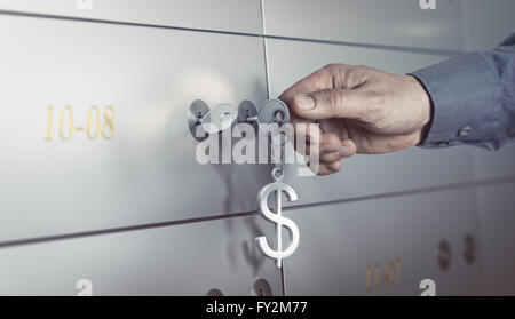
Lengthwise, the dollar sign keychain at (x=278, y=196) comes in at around 5.1 inches.
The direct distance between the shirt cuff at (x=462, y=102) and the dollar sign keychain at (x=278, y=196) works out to 7.3 inches.
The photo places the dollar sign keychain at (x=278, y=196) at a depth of 23.6 inches.
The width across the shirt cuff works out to 3.0 inches.
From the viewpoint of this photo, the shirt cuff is 25.7 inches away.
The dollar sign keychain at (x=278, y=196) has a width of 1.2 inches.
